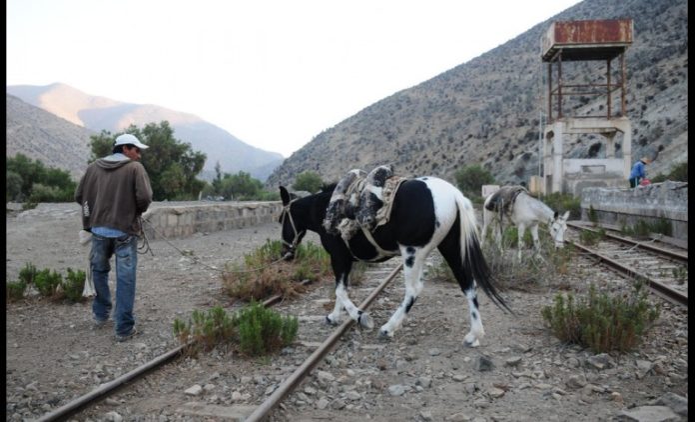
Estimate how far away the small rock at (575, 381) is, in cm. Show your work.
Opposite edges: (565, 383), (586, 383)
True size ≈ 18.0 cm
Apparent size = 586 − 565 = 21 px
Focal length ≈ 530 px
Distance = focal length × true size ÷ apparent size = 530 × 18.0 ÷ 21 = 454.3 cm
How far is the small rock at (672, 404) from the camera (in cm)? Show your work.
Opposite edges: (654, 400), (687, 415)
True size ≈ 26.1 cm
Apparent size = √((687 − 654)² + (415 − 400)²) = 36 px
Distance = focal length × true size ÷ apparent size = 530 × 26.1 ÷ 36 = 384.2 cm
